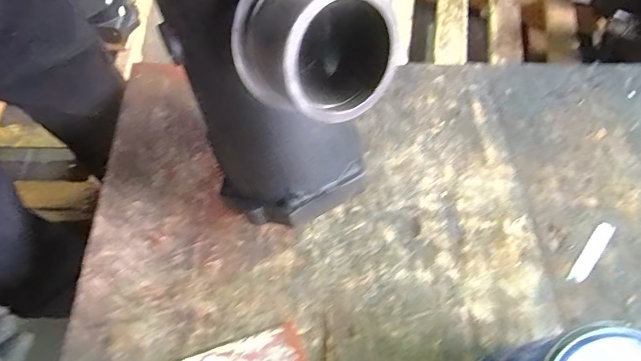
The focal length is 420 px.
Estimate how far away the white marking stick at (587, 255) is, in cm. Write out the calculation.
Opposite edges: (609, 223), (574, 281)
Real size ≈ 8.6 cm
Size in pixels = √((609 − 574)² + (281 − 223)²) = 68 px
Distance = focal length × real size / size in pixels = 420 × 8.6 / 68 = 53.1 cm
